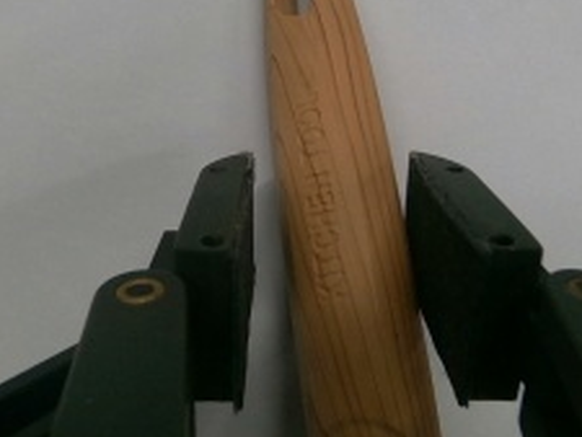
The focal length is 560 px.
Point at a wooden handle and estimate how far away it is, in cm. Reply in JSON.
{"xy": [373, 422], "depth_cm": 8.0}
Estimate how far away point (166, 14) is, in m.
0.13
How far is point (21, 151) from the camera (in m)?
0.12
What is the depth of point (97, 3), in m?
0.13
